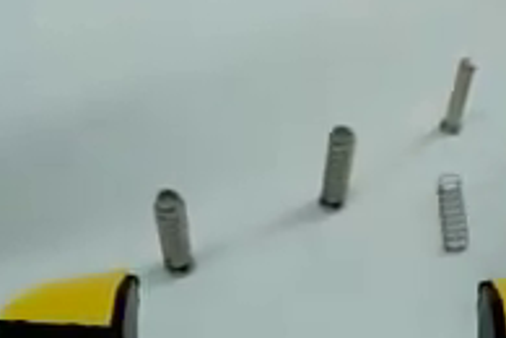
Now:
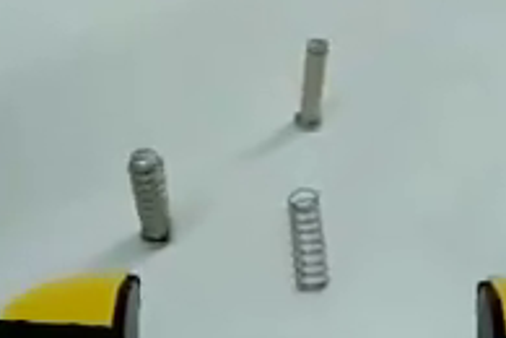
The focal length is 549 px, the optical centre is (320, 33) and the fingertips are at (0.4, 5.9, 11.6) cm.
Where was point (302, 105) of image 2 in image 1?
[448, 112]
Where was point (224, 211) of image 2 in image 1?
[378, 193]
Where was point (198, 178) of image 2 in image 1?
[363, 161]
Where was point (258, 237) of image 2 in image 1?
[405, 217]
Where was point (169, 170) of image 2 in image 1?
[356, 146]
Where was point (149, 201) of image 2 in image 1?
[336, 169]
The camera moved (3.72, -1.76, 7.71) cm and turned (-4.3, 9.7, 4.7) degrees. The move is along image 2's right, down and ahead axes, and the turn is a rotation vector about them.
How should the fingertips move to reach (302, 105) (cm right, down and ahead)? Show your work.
Match in image 1: (448, 112)
Lens distortion: too large to triangulate
Depth by eye ≈ 30.9 cm
Right of the camera = (x − centre x) × depth ÷ focal length = (302 − 320) × 30.9 ÷ 549 = -1.0 cm
Down from the camera = (y − centre y) × depth ÷ focal length = (105 − 33) × 30.9 ÷ 549 = 4.1 cm
From the fingertips = (right, down, depth) − fingertips = (-1.0, 4.1, 30.9) − (0.4, 5.9, 11.6) = (-1.4, -1.8, 19.3) cm
If I closed now, would that point be between the fingertips? no
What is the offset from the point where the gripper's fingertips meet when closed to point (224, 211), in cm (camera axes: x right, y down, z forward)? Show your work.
Match in image 1: (378, 193)
Lens distortion: too large to triangulate
Depth by eye ≈ 26.2 cm
Right of the camera ≈ -4.8 cm
Down from the camera ≈ 8.9 cm
From the fingertips = (right, down, depth) − fingertips = (-4.8, 8.9, 26.2) − (0.4, 5.9, 11.6) = (-5.2, 3.0, 14.6) cm
If I closed now, would that point be between the fingertips? no
